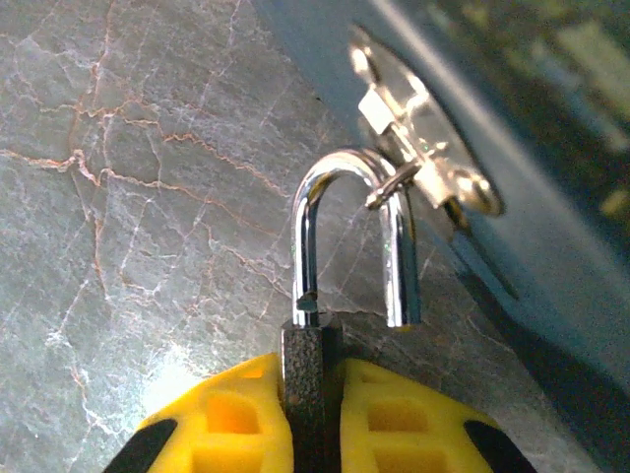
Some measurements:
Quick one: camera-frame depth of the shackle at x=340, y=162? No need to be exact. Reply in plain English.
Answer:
Roughly 3 inches from the viewpoint.
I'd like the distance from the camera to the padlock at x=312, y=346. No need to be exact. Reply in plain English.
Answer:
3 inches from the camera.
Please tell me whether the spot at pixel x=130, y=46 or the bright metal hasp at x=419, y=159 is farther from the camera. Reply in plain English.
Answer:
The spot at pixel x=130, y=46 is deeper.
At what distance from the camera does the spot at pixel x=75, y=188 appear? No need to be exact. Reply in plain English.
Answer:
5 inches or so.
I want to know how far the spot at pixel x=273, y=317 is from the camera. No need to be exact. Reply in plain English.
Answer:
It's roughly 4 inches from the lens.
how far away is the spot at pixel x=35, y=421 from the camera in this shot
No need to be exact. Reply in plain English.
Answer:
It's roughly 4 inches from the lens.
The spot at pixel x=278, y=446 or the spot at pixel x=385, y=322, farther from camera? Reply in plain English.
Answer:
The farther one is the spot at pixel x=385, y=322.
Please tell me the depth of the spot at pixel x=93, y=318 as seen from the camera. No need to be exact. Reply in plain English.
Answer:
It's 4 inches away.
